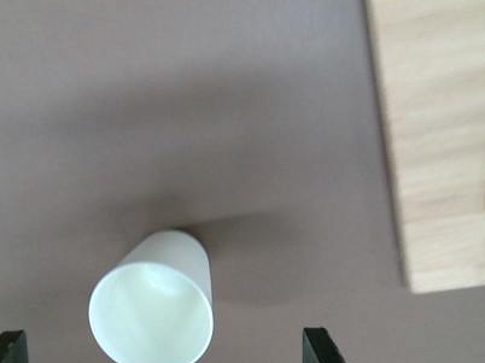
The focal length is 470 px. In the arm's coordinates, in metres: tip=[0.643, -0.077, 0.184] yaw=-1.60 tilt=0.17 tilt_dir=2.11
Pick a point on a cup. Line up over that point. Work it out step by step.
Cup: pixel (151, 320)
Where the gripper would land: (215, 195)
Gap right in the image ≈ -0.042 m
Gap up in the image ≈ -0.083 m
Image right, in the arm's axes = (cos(yaw), sin(yaw)) = (cos(-1.60), sin(-1.60)) = (-0.029, -1.000)
Image up, in the arm's axes = (-sin(yaw), cos(yaw)) = (1.000, -0.029)
Move = gap right × image right + gap up × image up = -0.042 × (-0.029, -1.000) + (-0.083) × (1.000, -0.029) = (-0.082, 0.044) m
New position = tip + move = (0.643, -0.077) + (-0.082, 0.044) = (0.561, -0.033) m
Distance to move = √((-0.082)² + 0.044²) = 0.093 m
Lined up already (within 0.02 m)? 0.093 ≥ 0.02, so no
